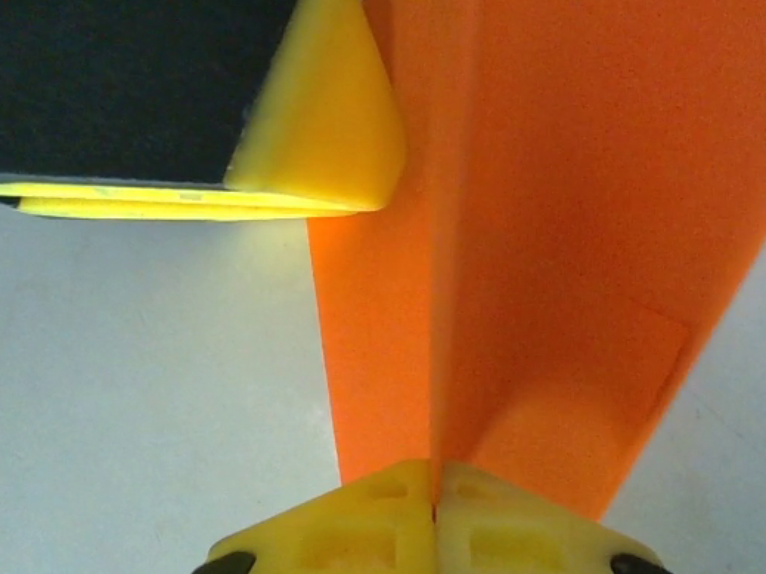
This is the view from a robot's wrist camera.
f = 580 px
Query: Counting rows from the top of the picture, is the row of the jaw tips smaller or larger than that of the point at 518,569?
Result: Smaller.
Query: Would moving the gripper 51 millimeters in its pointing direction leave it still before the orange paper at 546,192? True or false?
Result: False.
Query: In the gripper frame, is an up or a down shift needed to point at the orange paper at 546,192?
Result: Up.
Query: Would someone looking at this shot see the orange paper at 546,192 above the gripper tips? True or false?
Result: True.
